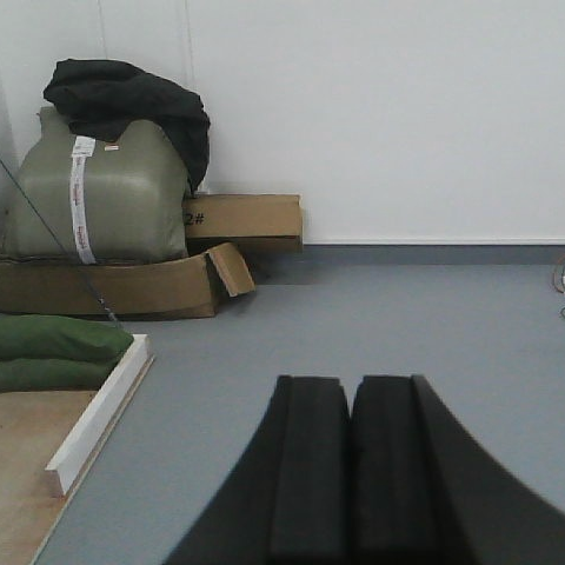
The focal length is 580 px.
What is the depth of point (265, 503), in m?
0.09
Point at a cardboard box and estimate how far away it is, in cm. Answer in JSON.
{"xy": [260, 223], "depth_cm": 235.6}
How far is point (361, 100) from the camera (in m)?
2.46
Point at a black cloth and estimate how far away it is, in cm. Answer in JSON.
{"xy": [100, 94], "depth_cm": 215.9}
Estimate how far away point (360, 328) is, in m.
2.13
